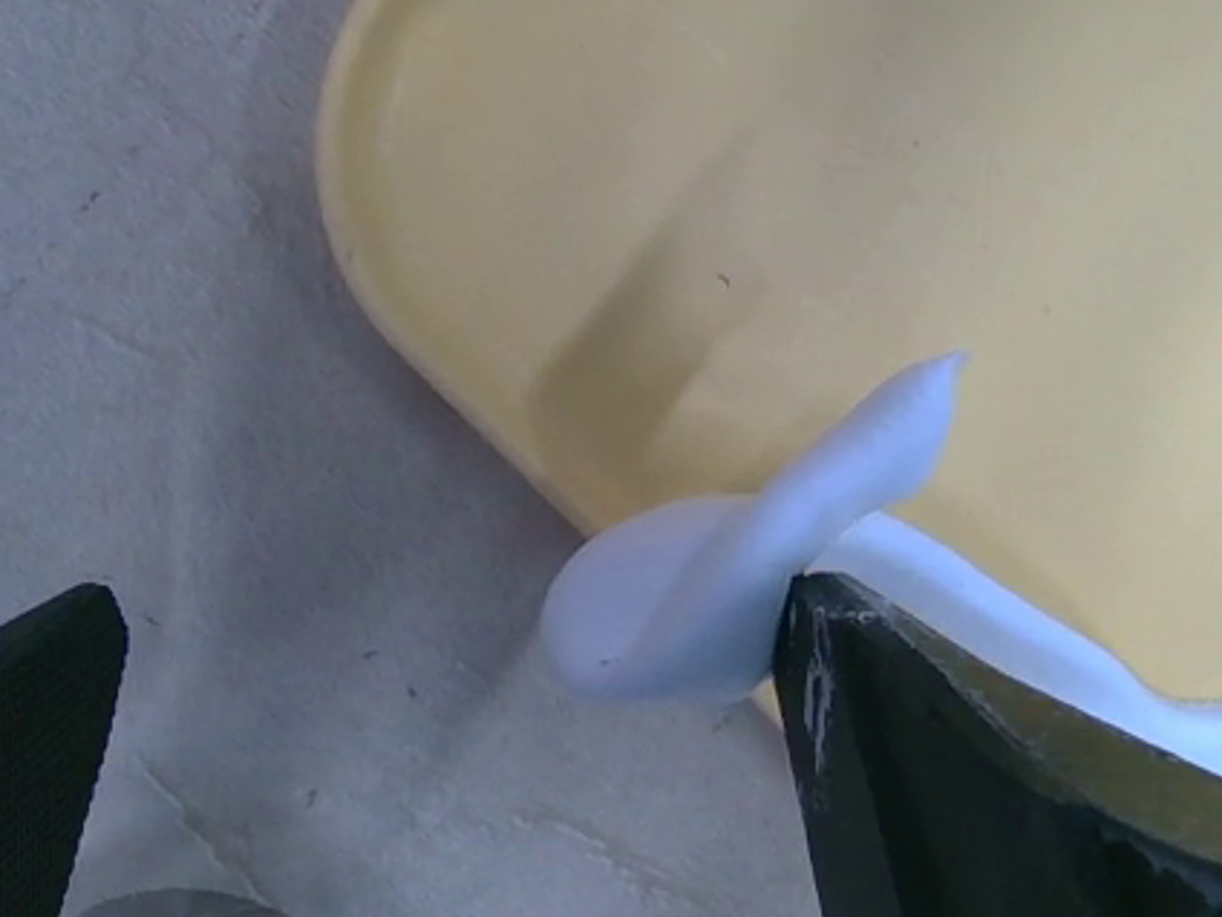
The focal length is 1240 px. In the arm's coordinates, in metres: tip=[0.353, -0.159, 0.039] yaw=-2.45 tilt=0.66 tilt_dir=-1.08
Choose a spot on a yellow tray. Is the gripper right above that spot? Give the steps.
Yellow tray: pixel (1125, 38)
Going straight down, the gripper lands at: (441, 525)
Offset right in the image ≈ 0.099 m
Offset up in the image ≈ 0.068 m
Image right, in the arm's axes = (cos(yaw), sin(yaw)) = (cos(-2.45), sin(-2.45)) = (-0.770, -0.638)
Image up, in the arm's axes = (-sin(yaw), cos(yaw)) = (0.638, -0.770)
Move = offset right * image right + offset up * image up = 0.099 * (-0.770, -0.638) + 0.068 * (0.638, -0.770) = (-0.033, -0.116) m
Target = tip + move = (0.353, -0.159) + (-0.033, -0.116) = (0.320, -0.275) m
Length of the move = sqrt((-0.033)^2 + (-0.116)^2) = 0.121 m
Lined up (within 0.02 m)? 0.121 >= 0.02, so no
